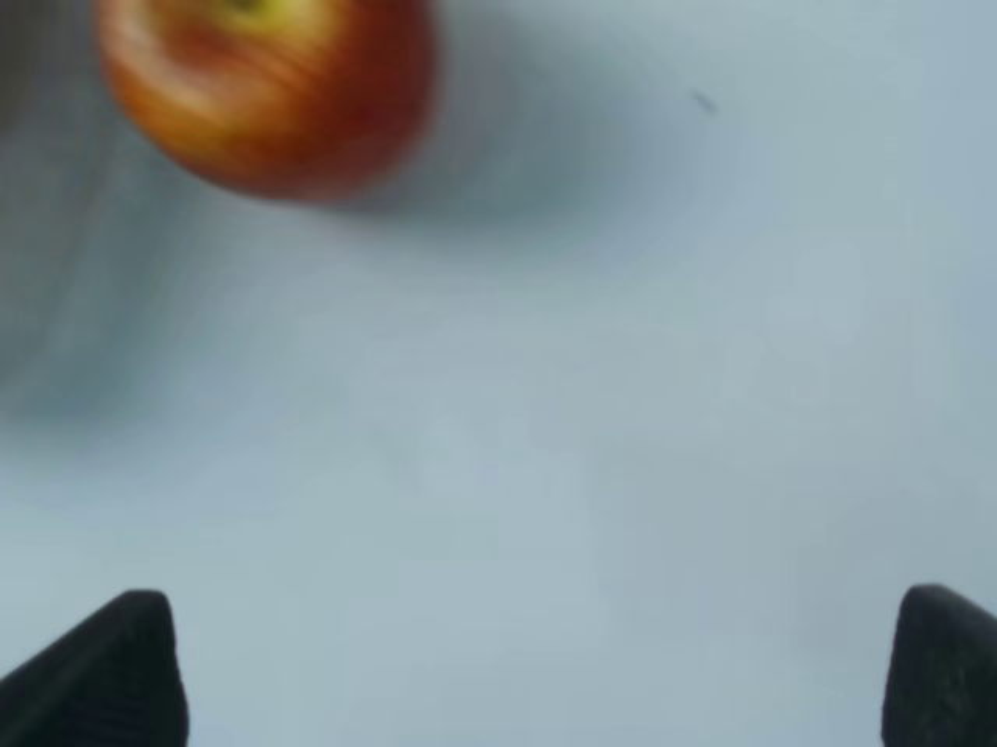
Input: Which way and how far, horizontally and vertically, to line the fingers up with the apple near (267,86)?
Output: left by 5.3 centimetres, up by 5.5 centimetres
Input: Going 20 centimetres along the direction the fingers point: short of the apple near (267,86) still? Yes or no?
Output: no
